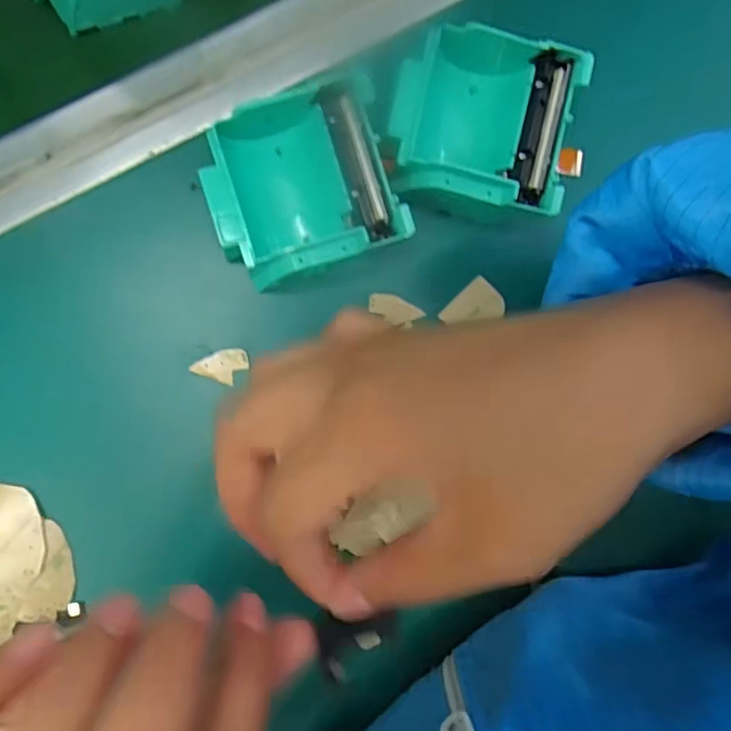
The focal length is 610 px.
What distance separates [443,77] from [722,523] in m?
0.267

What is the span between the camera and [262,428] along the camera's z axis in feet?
0.584

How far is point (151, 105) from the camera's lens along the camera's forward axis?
28.8 cm

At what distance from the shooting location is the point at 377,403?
15.3cm

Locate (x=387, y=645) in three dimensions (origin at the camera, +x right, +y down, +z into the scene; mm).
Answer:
(10, 134, 293)

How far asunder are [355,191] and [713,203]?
153mm

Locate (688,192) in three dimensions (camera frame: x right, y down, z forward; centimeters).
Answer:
(8.1, -4.3, 15.2)

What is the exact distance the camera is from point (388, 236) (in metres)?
0.261

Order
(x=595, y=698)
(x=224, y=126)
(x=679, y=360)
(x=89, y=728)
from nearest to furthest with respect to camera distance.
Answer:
(x=89, y=728)
(x=679, y=360)
(x=595, y=698)
(x=224, y=126)

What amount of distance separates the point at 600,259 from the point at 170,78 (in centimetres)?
21.9

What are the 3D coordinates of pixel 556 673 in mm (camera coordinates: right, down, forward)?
(65, 105, 210)

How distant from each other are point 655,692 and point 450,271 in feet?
0.635

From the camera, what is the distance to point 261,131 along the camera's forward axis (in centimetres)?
26.6

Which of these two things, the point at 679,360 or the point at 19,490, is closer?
the point at 679,360

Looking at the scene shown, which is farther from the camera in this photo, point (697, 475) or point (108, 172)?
point (108, 172)

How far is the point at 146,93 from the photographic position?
0.288 metres

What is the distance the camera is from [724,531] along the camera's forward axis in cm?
32.1

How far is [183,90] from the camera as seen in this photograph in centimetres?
28.9

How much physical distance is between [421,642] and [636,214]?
0.222 meters

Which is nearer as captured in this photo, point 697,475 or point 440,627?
point 697,475

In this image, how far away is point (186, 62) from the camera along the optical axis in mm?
290

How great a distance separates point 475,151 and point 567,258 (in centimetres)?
10.9

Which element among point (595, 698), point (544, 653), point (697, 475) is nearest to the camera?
point (697, 475)
